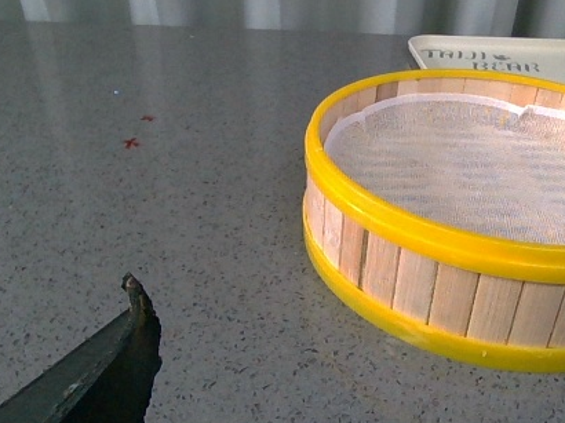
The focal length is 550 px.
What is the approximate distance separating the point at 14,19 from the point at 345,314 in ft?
2.243

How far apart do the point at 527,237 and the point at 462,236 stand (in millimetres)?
82

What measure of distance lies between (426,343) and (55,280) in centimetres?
19.0

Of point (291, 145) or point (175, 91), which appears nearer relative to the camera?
point (291, 145)

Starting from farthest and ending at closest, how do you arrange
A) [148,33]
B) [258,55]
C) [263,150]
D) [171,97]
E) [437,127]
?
1. [148,33]
2. [258,55]
3. [171,97]
4. [263,150]
5. [437,127]

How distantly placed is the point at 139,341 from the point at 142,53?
600mm

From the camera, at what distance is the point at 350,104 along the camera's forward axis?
35.1 centimetres

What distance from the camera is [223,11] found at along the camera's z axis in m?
0.732

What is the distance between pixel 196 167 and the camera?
40.0 centimetres

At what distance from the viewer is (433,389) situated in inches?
9.02

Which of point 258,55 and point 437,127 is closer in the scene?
point 437,127

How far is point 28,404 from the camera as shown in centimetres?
7.4

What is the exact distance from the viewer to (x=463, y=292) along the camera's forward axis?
0.223m

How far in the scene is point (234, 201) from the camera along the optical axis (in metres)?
0.359

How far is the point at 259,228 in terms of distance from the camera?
0.334 meters

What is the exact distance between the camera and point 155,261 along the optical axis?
1.009 feet

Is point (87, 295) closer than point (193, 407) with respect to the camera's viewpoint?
No

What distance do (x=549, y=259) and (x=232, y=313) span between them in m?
0.147

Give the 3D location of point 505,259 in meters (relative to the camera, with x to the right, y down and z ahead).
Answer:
(0.087, 0.019, 0.208)

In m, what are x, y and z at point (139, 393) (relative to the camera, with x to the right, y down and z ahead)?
(-0.023, 0.030, 0.093)

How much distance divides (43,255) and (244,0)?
50.4cm

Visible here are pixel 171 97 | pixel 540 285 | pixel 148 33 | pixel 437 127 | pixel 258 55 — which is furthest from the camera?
pixel 148 33

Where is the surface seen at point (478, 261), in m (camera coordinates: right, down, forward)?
(0.078, 0.020, 0.212)
